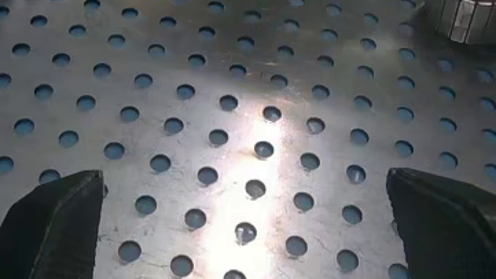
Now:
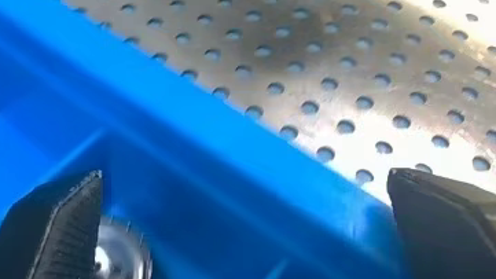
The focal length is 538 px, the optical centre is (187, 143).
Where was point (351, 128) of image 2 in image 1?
[190, 264]
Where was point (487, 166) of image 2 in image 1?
[357, 263]
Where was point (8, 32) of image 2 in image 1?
out of view
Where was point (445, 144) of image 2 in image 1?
[305, 248]
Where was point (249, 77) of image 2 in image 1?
hidden
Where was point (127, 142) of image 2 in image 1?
out of view
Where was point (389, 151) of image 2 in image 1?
out of view
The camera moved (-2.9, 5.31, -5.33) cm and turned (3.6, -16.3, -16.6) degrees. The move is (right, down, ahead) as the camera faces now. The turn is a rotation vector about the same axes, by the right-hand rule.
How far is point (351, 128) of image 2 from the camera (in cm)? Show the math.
Same point in image 1: (190, 264)
Lens distortion: small
Without the rotation = (190, 264) rotated by (-3.6, 16.3, 16.6) degrees = (304, 323)
Shift in y = 323 - 128 = 195 px
Pixels from centre = 323 - 143 = 180 px
Depth = (focal length * move down - pixels from centre * move ahead) / shift = (538 * 5.31 - 180 * (-5.33)) / 195 = (2856.78 - (-959.4)) / 195 = 3816.18 / 195 = 19.6 cm
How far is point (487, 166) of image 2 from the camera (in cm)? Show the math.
Same point in image 1: (357, 263)
Lens distortion: small
Without the rotation = (357, 263) rotated by (-3.6, 16.3, 16.6) degrees = (494, 393)
Shift in y = 393 - 166 = 227 px
Pixels from centre = 393 - 143 = 250 px
Depth = (focal length * move down - pixels from centre * move ahead) / shift = (538 * 5.31 - 250 * (-5.33)) / 227 = (2856.78 - (-1332.5)) / 227 = 4189.28 / 227 = 18.5 cm
